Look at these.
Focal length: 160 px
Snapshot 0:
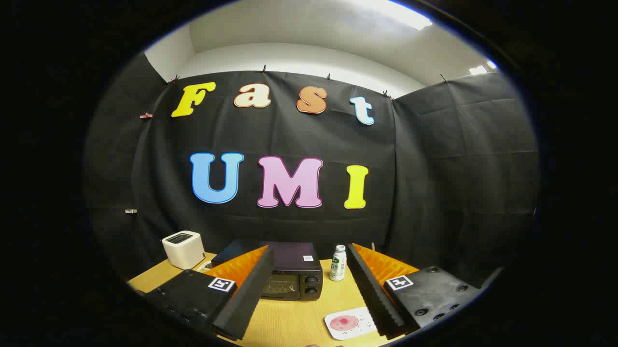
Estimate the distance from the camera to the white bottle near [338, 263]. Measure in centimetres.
The white bottle near [338, 263] sits about 54.8 cm away.

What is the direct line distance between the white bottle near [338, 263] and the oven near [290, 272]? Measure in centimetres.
Somewhere around 26.1 cm.

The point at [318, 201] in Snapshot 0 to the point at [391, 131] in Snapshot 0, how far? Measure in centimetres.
I get 92.7 cm.

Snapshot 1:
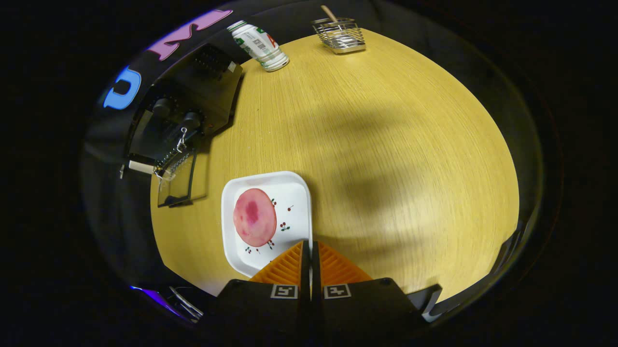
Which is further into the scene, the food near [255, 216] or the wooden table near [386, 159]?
The food, I'd say.

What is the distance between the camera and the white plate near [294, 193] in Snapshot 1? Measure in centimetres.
Its depth is about 18.4 cm.

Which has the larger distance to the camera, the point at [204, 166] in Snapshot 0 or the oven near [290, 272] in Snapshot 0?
The point at [204, 166] in Snapshot 0, it's more distant.

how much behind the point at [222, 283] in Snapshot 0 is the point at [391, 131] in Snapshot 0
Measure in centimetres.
By about 110.8 cm.

